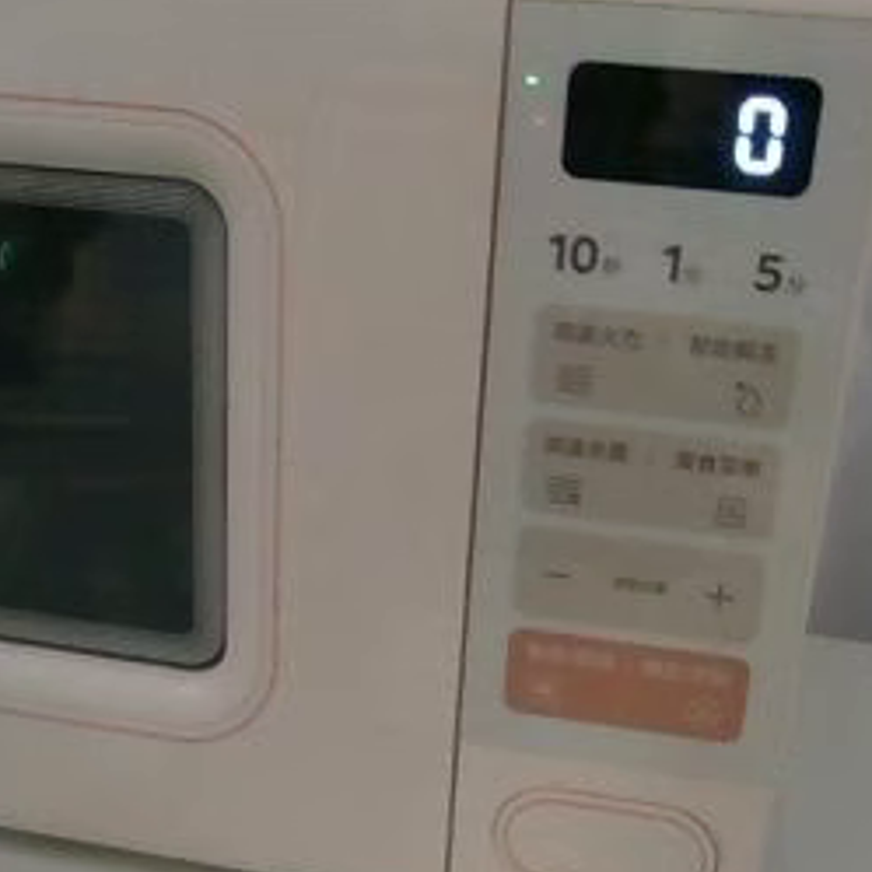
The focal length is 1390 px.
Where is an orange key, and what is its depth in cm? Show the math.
Pixel: (625, 684)
Endpoints: (505, 667), (744, 701)
Size in pixels = √((744 - 505)² + (701 - 667)²) = 241 px
True size ≈ 5.9 cm
Depth = focal length · true size / size in pixels = 1390 · 5.9 / 241 = 34.0 cm
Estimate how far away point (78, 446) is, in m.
0.351
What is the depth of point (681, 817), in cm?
34.9
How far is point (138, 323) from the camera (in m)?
0.335
